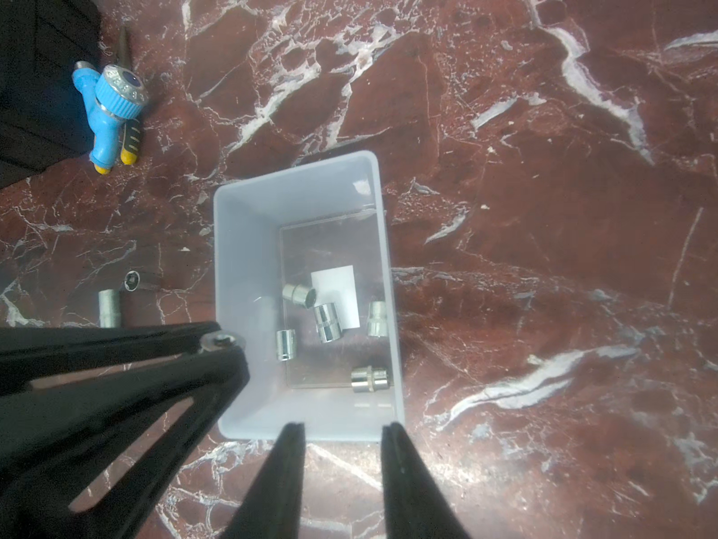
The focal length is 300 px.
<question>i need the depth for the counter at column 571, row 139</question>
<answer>approximately 0.216 metres</answer>
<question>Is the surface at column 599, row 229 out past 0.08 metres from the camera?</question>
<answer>yes</answer>
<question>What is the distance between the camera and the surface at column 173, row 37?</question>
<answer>approximately 0.317 metres</answer>
